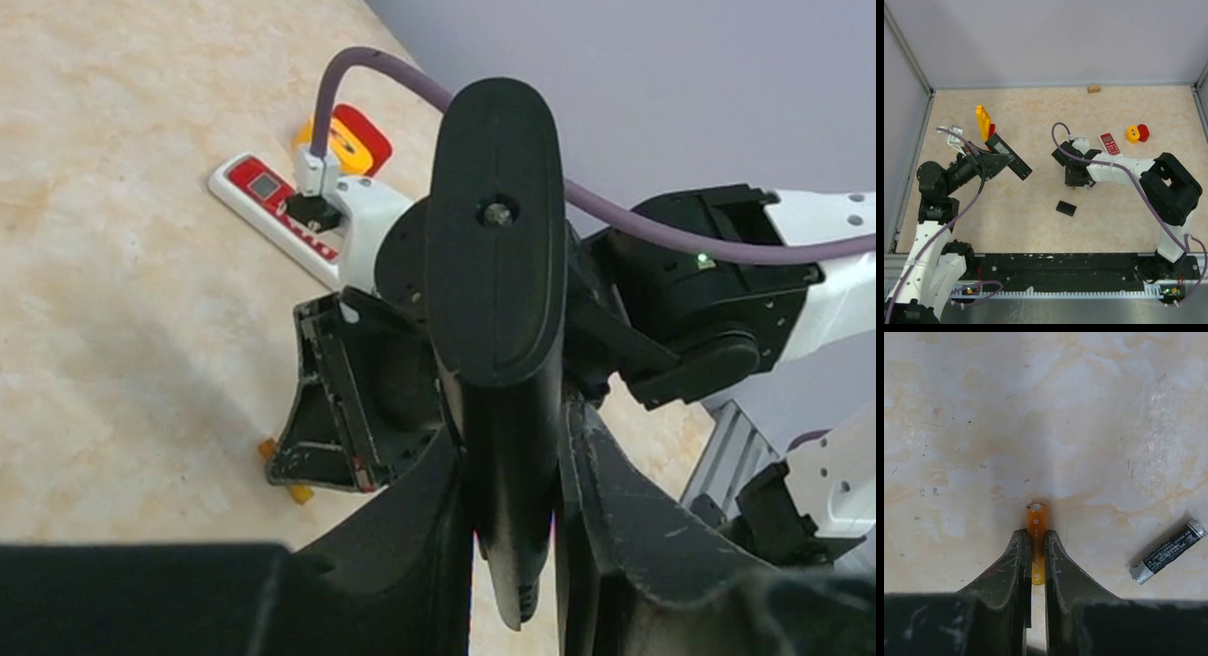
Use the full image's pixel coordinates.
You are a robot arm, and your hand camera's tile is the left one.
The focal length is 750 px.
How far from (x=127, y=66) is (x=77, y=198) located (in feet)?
0.502

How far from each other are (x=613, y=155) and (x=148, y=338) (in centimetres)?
59.7

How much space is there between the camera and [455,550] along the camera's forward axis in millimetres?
96

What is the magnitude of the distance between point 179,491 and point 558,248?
37.8 cm

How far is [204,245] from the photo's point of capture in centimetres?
52.8

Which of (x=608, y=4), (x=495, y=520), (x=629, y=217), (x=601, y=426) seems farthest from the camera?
(x=608, y=4)

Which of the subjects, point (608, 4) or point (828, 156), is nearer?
point (828, 156)

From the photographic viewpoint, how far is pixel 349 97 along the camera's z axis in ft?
2.505

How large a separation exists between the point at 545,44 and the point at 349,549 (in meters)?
0.880

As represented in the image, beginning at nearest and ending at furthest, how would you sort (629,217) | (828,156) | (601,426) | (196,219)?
(601,426) < (629,217) < (196,219) < (828,156)

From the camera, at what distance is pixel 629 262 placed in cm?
31.5

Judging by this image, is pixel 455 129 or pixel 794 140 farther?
pixel 794 140

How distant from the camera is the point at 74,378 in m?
0.417

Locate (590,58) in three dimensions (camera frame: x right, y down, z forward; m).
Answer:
(0.178, -0.312, 0.851)

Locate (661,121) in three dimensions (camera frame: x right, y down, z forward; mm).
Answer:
(255, -236, 832)

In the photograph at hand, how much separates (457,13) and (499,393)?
93.2cm

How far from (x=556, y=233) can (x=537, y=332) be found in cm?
1.1

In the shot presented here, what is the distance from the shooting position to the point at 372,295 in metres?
0.377

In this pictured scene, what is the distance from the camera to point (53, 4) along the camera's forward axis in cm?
57.8

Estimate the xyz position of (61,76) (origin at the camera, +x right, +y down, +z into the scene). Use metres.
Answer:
(-0.254, -0.172, 0.540)

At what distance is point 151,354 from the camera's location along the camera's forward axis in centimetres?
45.4

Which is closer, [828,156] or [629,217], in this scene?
[629,217]

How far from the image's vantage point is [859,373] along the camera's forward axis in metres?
0.807
